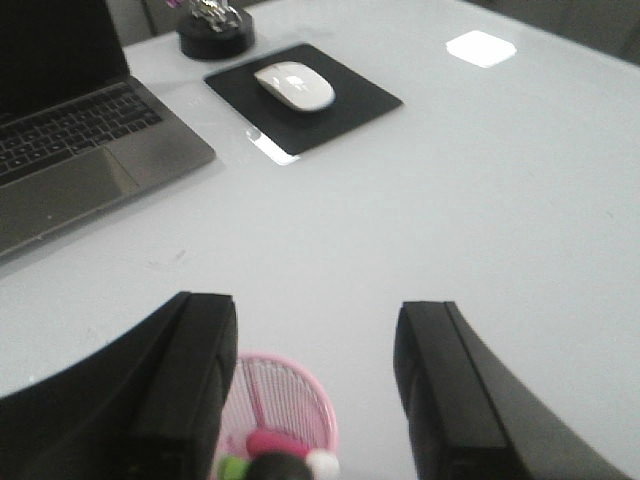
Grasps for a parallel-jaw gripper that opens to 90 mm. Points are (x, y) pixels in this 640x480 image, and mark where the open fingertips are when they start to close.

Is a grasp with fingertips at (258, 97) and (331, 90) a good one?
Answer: Yes

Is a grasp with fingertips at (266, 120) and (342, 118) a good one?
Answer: No

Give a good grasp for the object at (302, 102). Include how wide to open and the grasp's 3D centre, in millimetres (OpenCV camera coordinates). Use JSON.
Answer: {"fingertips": [[263, 101], [335, 94]], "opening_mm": 86, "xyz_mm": [-25, -142, 583]}

